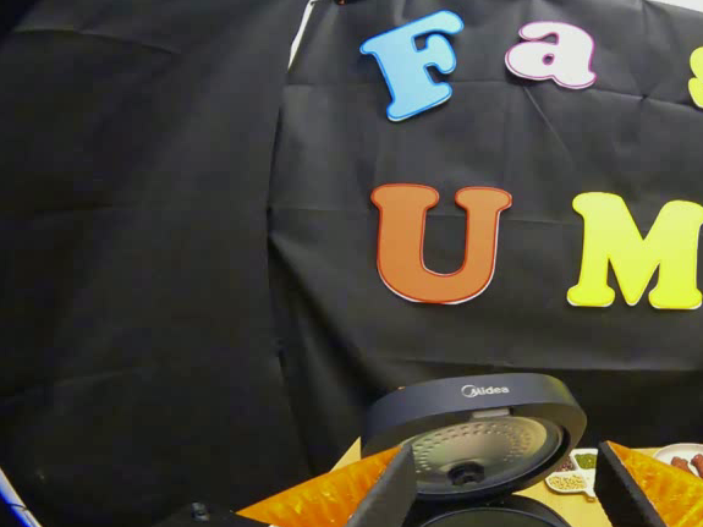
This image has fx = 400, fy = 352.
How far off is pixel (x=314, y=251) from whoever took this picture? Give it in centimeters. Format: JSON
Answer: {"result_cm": 92.8}
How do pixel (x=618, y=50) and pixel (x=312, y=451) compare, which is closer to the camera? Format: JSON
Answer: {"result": "pixel (x=618, y=50)"}
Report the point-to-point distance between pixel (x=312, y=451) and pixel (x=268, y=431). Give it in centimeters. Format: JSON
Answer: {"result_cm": 16.9}
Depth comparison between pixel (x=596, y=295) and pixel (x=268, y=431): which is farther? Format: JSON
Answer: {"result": "pixel (x=268, y=431)"}
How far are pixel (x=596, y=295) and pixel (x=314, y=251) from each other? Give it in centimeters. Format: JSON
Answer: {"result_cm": 65.5}
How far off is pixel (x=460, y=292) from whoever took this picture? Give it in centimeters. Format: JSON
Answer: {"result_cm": 83.3}
